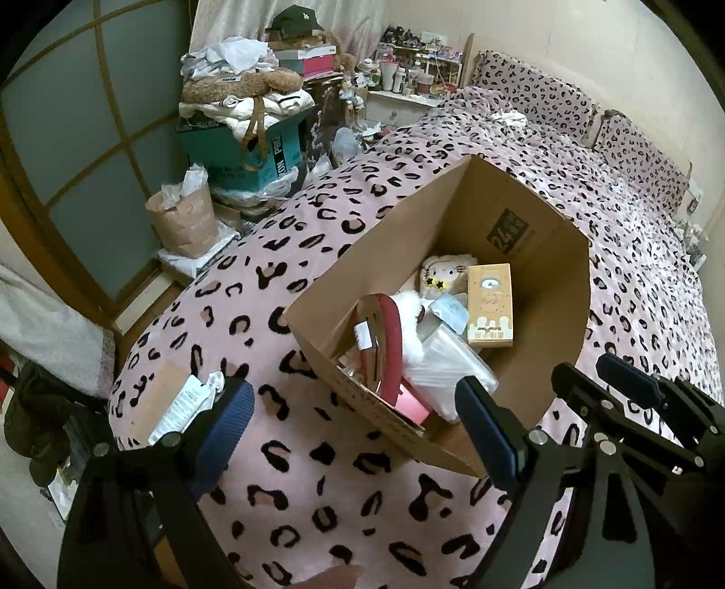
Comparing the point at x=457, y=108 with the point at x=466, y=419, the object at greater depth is the point at x=457, y=108.
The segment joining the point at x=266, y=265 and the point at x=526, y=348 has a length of 33.2 centimetres.
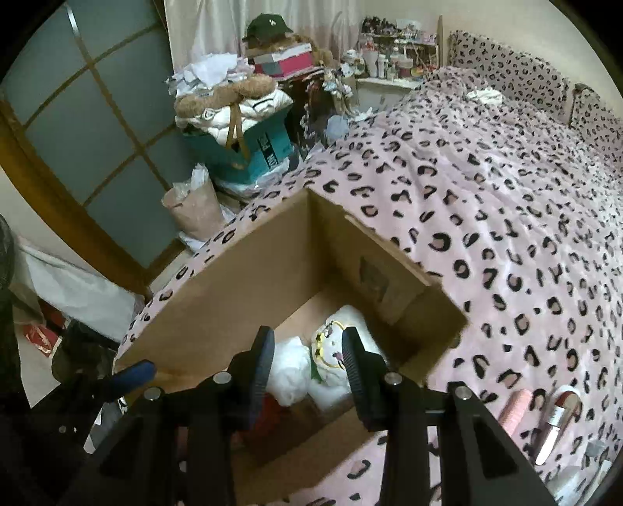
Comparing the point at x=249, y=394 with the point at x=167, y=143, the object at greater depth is the point at x=167, y=143.
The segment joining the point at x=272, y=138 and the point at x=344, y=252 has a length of 87.7 centimetres.
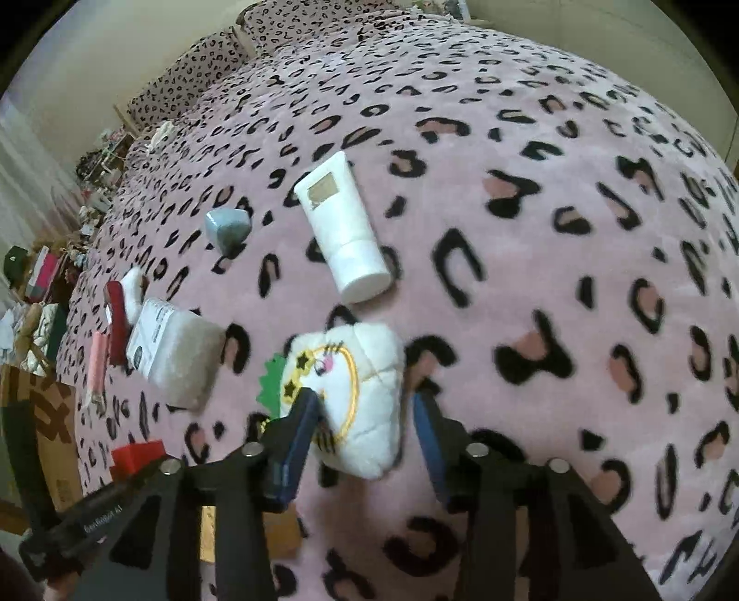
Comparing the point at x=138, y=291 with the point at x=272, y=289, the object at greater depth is the point at x=138, y=291.
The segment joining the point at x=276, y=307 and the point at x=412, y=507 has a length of 13.7 centimetres.
